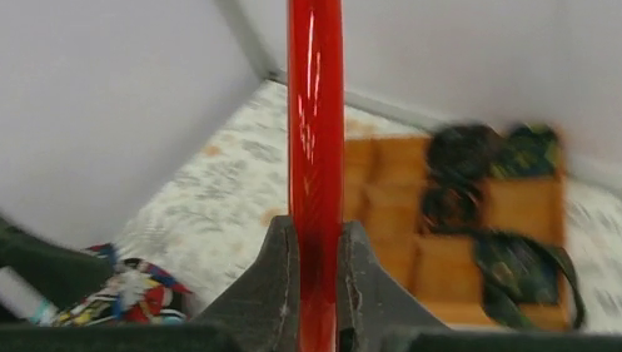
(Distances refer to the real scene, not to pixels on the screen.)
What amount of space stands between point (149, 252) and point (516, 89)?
1.986 ft

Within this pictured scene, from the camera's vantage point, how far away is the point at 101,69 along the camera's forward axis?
2.864ft

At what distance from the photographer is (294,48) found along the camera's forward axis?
0.12 meters

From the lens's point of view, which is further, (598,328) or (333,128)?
(598,328)

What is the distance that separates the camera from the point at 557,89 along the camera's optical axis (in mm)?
633

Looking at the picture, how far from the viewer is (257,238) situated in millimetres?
818

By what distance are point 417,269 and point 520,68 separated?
277 mm

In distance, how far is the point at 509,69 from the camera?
66.1cm

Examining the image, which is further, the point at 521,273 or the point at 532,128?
the point at 532,128

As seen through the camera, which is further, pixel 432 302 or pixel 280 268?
pixel 432 302

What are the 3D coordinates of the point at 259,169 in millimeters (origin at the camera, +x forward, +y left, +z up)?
(913, 85, 11)

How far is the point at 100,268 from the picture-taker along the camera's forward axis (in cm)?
34.9

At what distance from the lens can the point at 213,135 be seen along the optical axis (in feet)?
3.33

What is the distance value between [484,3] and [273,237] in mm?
571

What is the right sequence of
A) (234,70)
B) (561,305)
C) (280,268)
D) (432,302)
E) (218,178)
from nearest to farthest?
(280,268)
(561,305)
(432,302)
(218,178)
(234,70)

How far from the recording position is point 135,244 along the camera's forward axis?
90.4cm

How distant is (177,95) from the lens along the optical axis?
0.99 meters

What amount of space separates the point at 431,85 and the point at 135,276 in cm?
49.4

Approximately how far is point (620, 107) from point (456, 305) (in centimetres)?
28.7

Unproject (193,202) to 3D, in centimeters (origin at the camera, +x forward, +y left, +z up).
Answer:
(92.0, 19.7, -4.4)

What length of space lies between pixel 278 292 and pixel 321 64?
0.169ft

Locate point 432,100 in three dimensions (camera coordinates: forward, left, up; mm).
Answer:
(814, -184, 114)

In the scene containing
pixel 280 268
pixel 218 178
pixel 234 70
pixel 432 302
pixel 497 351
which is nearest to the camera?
pixel 497 351
